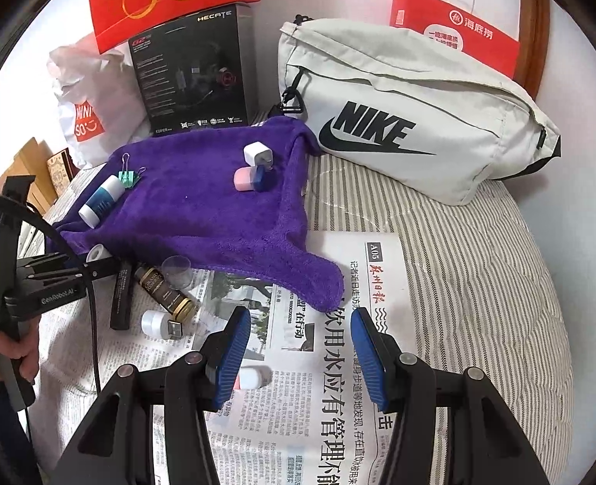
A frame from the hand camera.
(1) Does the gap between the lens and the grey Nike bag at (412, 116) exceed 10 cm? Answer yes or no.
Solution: yes
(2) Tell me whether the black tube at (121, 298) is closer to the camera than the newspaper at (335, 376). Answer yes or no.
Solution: no
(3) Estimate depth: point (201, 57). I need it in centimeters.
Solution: approx. 27.7 cm
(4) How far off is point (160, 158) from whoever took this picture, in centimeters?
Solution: approx. 32.4 cm
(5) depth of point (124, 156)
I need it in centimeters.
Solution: approx. 31.5 cm
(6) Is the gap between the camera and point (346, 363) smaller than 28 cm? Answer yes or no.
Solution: yes
